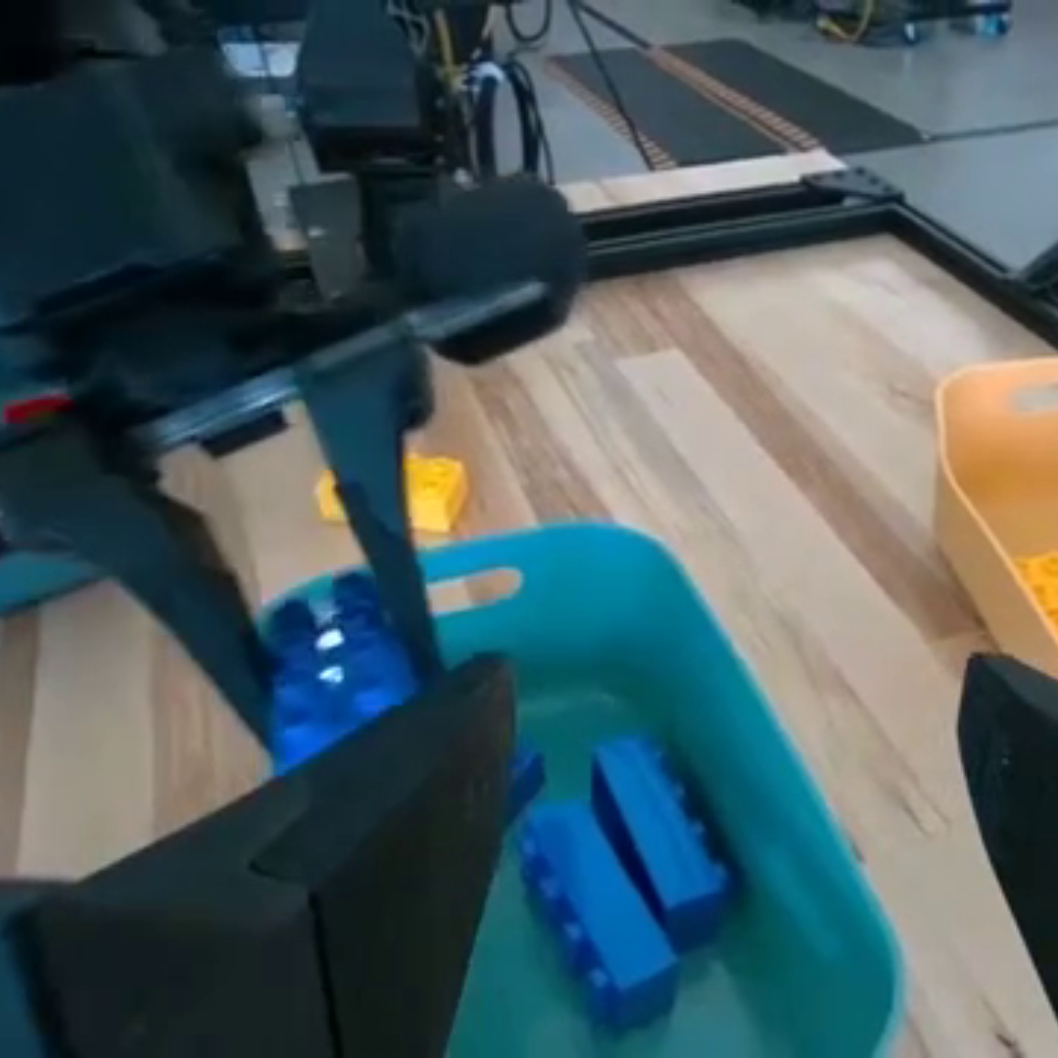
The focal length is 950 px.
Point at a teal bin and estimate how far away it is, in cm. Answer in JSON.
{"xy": [609, 633], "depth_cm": 35.8}
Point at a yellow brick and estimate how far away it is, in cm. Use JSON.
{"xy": [433, 474], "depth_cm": 45.6}
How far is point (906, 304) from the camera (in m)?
0.650
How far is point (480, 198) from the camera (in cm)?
21.4
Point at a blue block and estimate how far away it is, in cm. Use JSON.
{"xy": [589, 900], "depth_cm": 28.0}
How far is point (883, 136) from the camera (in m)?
3.507
